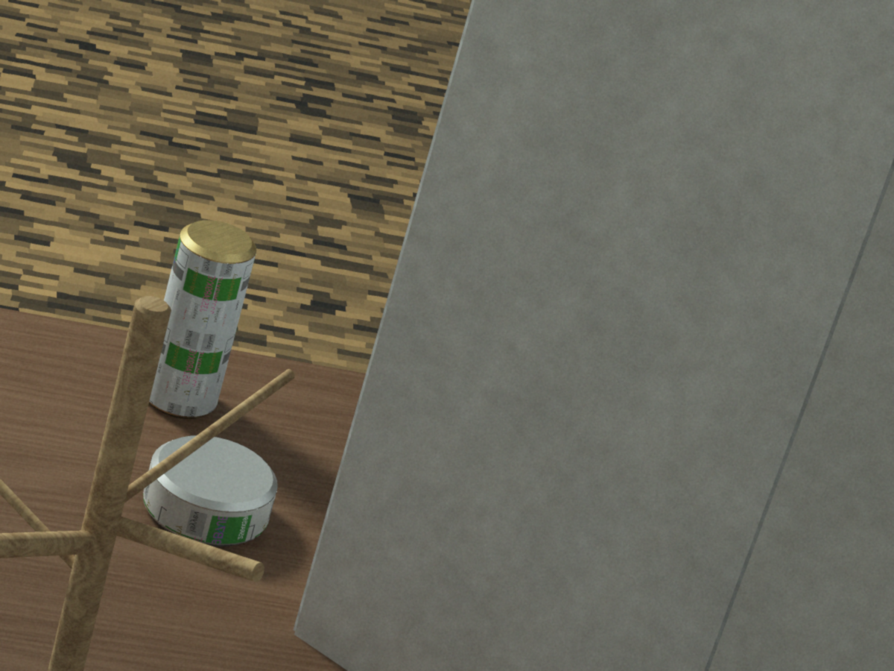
Q1. is the can at pixel (212, 493) closer than 80 centimetres to the camera
A1. nope

Q2. How far back from the lens is the spot at (444, 528) in centimetres? Digits only.
A2. 181

Q3. The spot at (353, 445) is it farther from camera than the spot at (412, 197)?
A3. nope

